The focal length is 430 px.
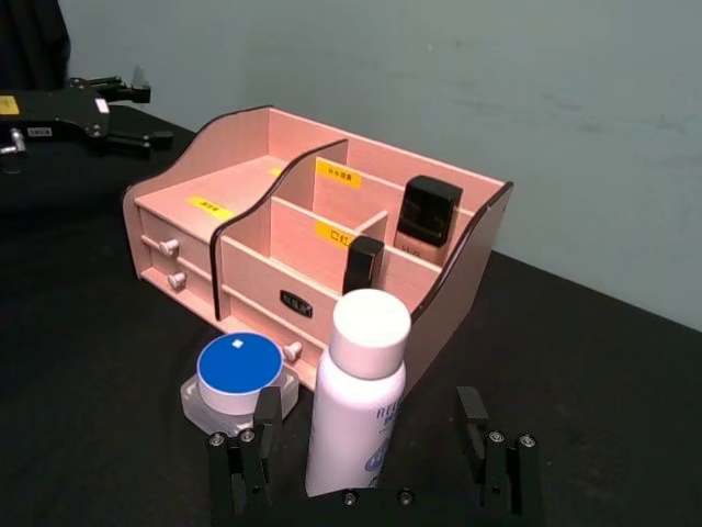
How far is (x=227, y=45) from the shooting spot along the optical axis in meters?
0.66

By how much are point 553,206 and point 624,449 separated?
27.1 cm

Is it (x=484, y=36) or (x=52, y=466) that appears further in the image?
(x=484, y=36)

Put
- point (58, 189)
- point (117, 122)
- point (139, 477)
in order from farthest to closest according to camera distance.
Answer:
point (117, 122), point (58, 189), point (139, 477)

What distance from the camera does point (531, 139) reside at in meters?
0.48

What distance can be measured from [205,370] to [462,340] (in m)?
0.23

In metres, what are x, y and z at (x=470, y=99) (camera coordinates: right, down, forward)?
(0.140, -0.189, 0.496)

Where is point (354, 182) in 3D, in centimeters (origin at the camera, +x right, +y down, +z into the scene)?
(0.6, -7.1, 38.1)

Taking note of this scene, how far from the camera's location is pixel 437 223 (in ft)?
1.03

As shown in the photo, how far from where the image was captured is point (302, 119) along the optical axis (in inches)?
17.92

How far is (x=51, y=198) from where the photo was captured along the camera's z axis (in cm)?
52.6

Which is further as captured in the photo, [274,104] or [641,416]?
[274,104]

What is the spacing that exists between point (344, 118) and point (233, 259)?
34.2cm

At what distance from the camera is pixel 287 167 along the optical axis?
1.218ft

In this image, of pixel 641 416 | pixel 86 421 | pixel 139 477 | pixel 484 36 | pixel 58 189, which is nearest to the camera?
pixel 139 477

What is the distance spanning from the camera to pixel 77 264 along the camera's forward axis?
1.395 feet

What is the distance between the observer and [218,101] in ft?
2.36

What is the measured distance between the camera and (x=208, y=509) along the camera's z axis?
0.823 feet

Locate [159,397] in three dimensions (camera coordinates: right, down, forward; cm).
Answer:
(-13.6, 9.7, 30.9)

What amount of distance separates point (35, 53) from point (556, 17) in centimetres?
94.7

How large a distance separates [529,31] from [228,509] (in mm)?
491

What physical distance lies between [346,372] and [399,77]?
44.2 cm

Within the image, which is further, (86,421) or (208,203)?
(208,203)
